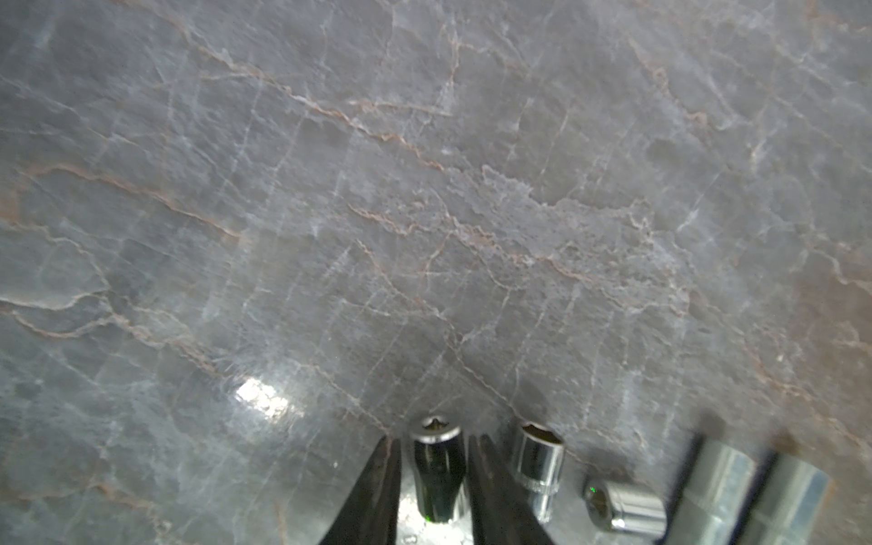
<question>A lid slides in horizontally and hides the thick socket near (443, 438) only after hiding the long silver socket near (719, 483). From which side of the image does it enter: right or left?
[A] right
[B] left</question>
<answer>A</answer>
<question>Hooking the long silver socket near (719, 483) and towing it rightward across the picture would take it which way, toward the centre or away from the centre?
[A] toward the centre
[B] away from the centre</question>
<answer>B</answer>
